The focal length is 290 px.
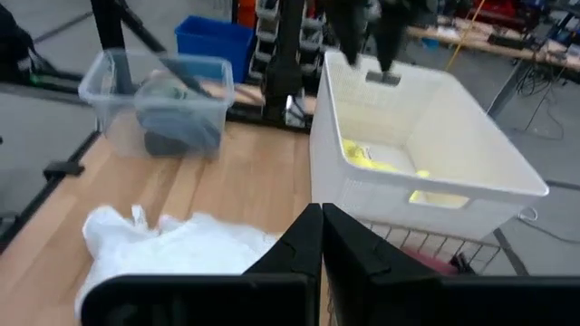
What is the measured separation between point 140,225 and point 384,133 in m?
0.59

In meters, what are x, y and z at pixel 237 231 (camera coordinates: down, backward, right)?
(0.101, -0.444, -0.079)

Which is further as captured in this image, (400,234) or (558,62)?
(558,62)

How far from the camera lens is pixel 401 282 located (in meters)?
0.05

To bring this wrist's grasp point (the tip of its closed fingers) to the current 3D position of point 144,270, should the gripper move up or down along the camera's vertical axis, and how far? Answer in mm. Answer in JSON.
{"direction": "down", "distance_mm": 110}

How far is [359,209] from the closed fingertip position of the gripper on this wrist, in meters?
0.33

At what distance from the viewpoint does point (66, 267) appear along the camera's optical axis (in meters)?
0.42

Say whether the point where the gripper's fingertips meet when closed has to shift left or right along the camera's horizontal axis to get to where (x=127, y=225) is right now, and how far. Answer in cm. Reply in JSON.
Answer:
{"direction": "left", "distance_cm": 26.1}

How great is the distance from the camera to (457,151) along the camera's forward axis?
58.8cm

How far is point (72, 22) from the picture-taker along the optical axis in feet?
10.11

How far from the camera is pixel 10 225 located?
0.45 metres

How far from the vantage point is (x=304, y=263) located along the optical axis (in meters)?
0.06

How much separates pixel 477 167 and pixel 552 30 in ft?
10.96

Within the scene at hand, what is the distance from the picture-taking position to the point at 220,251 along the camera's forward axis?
1.305 feet

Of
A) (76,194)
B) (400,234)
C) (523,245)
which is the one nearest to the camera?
(400,234)

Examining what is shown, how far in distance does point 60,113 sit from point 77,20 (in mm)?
1806

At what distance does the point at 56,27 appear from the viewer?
293.4 cm

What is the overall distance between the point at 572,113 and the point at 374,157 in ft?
14.44

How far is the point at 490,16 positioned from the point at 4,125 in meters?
4.29

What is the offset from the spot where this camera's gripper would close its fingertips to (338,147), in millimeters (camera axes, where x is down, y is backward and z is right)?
(-42, -288, 55)

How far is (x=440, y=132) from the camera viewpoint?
652 mm

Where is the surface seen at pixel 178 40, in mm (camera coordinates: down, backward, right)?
(-960, -2250, -864)

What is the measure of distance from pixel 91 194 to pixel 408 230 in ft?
1.77

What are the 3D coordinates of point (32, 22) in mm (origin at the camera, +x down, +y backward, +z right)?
(-1426, -2911, -2580)

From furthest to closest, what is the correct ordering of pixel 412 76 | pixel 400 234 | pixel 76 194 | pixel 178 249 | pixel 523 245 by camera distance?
1. pixel 523 245
2. pixel 412 76
3. pixel 76 194
4. pixel 400 234
5. pixel 178 249

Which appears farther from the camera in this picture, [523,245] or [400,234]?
[523,245]

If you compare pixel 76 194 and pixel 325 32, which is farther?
pixel 325 32
